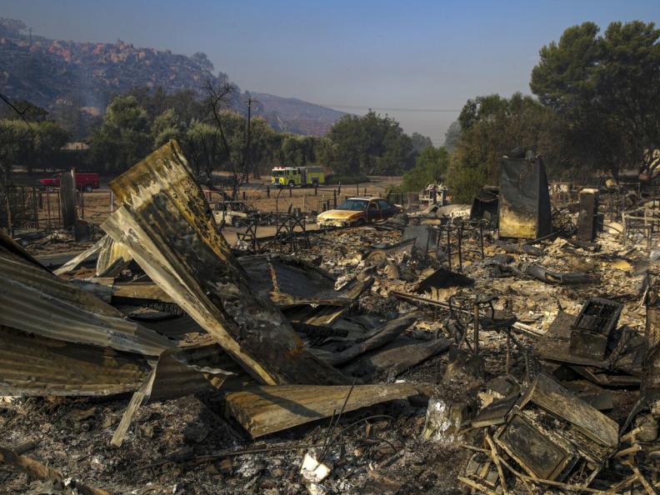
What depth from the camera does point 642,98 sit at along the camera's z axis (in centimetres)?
3507

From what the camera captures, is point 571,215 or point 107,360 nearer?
point 107,360

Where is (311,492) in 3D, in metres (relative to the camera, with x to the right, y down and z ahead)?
(-0.14, 1.78, 4.20)

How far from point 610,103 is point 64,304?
38.9m

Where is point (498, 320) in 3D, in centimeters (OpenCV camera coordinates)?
(189, 82, 641)

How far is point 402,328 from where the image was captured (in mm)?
7241

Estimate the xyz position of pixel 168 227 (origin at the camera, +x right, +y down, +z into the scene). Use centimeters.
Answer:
(-137, -17, 494)

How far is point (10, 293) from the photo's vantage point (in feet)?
14.6

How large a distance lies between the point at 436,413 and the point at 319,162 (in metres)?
56.3

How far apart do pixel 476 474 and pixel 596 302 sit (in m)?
3.29

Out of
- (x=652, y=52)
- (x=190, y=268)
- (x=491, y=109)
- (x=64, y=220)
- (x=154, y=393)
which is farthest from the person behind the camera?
(x=652, y=52)

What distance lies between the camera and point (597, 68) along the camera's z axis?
2014 inches

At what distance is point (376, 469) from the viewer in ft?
14.9

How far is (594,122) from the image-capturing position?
113 ft

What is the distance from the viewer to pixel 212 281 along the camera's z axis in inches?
197

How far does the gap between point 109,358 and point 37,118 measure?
45.3 m

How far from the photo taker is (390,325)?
729 cm

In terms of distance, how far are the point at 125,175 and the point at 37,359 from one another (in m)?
1.62

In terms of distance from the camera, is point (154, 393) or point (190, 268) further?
point (190, 268)

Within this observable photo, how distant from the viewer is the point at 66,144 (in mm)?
44675

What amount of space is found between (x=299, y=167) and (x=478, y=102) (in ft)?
46.4

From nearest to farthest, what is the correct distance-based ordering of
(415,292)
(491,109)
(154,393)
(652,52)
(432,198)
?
(154,393) < (415,292) < (432,198) < (491,109) < (652,52)

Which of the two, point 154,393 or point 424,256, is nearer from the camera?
point 154,393
